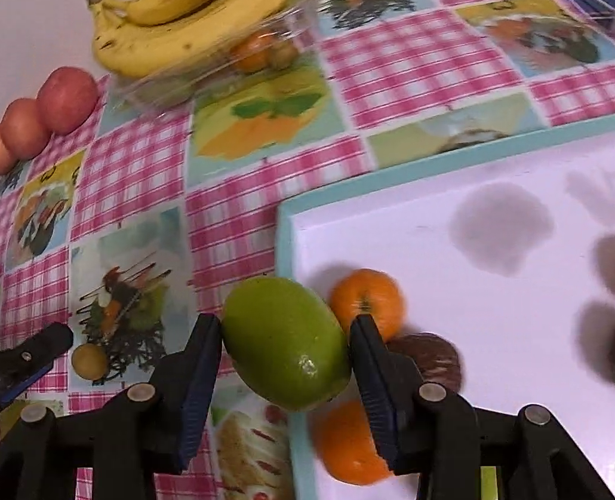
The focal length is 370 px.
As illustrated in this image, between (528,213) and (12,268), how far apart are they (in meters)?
0.436

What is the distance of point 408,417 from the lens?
0.242ft

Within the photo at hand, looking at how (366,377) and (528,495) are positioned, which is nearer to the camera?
(528,495)

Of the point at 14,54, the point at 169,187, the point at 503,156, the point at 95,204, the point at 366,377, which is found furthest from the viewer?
the point at 14,54

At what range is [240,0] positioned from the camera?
8.75 inches

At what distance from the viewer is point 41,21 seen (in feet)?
0.940

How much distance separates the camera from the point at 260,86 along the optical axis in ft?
0.879

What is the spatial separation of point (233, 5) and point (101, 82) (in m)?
0.256

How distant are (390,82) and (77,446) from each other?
25.4 centimetres

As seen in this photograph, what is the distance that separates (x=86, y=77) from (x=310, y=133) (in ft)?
0.953

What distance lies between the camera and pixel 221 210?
229 millimetres

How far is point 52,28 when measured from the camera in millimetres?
301

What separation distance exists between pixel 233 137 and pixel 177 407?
21.2cm

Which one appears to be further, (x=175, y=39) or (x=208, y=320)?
(x=175, y=39)

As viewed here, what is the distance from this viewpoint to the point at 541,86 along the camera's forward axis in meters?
0.190

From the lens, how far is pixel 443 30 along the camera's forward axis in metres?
0.241

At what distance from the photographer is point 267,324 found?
0.363 ft

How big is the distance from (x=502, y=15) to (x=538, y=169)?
0.168 meters

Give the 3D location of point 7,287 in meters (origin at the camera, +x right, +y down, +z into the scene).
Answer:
(-0.303, 0.043, 0.279)

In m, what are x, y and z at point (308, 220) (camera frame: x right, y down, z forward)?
(0.001, -0.016, 0.199)

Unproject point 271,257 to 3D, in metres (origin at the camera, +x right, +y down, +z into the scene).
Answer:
(-0.021, 0.004, 0.210)

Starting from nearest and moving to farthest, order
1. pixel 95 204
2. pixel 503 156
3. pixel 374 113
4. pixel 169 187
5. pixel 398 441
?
pixel 398 441 < pixel 503 156 < pixel 374 113 < pixel 169 187 < pixel 95 204

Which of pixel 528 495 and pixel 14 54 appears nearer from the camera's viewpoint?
pixel 528 495
